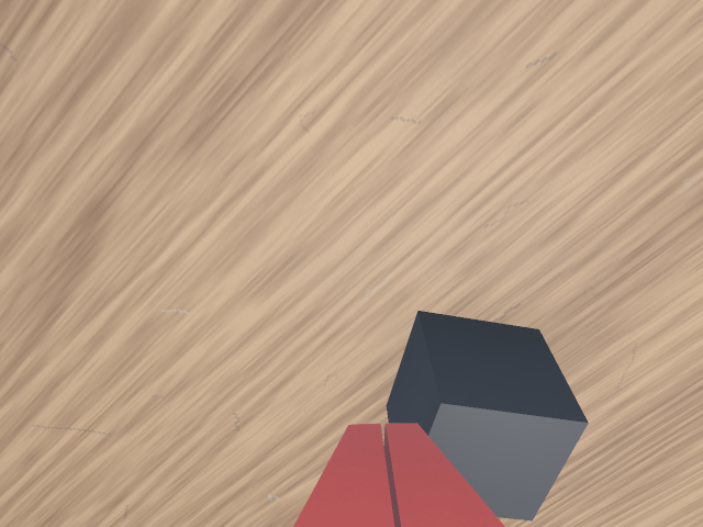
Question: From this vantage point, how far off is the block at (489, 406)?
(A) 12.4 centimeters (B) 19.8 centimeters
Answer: A

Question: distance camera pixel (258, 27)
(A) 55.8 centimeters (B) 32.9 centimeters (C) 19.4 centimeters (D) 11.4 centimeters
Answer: D

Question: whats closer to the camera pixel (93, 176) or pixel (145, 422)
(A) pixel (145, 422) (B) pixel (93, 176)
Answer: B

